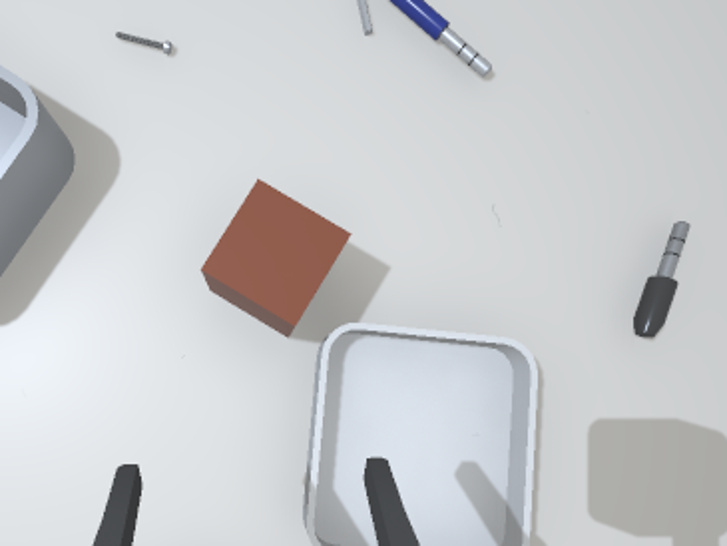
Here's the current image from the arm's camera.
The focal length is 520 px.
| spatial distance the bolt located at (146, 42) to the cube located at (273, 258) | 0.14 m. |
| the tray located at (431, 443) ↔ the plug located at (660, 287) distance | 0.13 m. |
| closer: the bolt located at (146, 42) or the cube located at (273, 258) | The cube. |
| the spot at (528, 16) compared to the tray located at (431, 443), nearer | The tray located at (431, 443). |
| range to the plug located at (660, 287) | 0.27 m. |
| true distance the spot at (467, 220) to the spot at (68, 345) | 0.20 m. |
| camera-to-spot at (212, 80) distance | 0.26 m. |
| the spot at (467, 220) depth estimate | 0.27 m. |
